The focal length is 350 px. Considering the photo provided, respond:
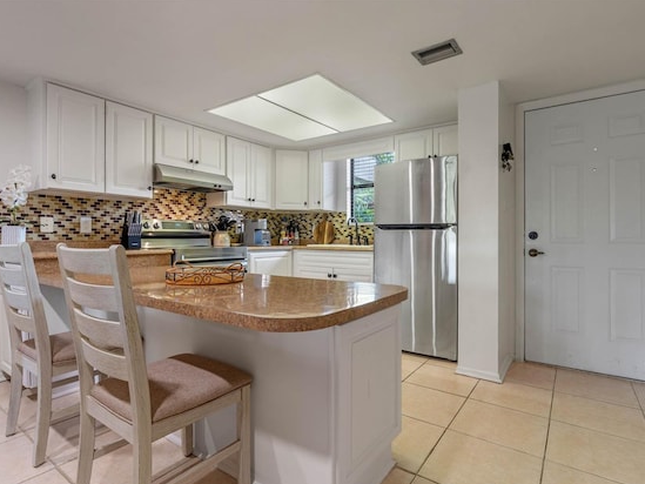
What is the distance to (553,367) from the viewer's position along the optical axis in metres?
2.73

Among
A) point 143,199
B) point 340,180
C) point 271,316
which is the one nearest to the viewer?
point 271,316

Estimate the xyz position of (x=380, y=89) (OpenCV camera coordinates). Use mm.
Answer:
(432, -1138, 2616)

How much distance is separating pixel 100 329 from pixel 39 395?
0.88m

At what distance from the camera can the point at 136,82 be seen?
2542 mm

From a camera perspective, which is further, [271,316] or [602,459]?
[602,459]

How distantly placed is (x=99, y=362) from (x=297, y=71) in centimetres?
203

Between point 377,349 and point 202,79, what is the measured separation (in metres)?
2.21

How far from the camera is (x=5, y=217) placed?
8.33 feet

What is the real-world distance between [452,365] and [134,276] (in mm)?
2374

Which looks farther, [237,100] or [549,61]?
[237,100]

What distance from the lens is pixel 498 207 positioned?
8.08ft

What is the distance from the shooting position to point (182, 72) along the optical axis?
2.38 m

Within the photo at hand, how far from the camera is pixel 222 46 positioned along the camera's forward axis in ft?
6.72

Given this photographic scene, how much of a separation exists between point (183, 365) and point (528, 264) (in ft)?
8.95

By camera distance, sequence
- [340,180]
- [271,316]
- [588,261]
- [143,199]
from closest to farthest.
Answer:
[271,316] → [588,261] → [143,199] → [340,180]

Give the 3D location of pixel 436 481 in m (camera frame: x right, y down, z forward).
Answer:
(0.48, 1.00, 1.44)

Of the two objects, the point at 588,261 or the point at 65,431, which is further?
the point at 588,261

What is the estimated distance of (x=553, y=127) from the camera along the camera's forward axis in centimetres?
275

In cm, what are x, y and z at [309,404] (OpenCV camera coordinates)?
(-4, 55, 118)

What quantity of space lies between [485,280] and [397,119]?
1666mm

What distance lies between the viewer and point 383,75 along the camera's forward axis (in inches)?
94.2

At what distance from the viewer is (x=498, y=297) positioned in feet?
8.14
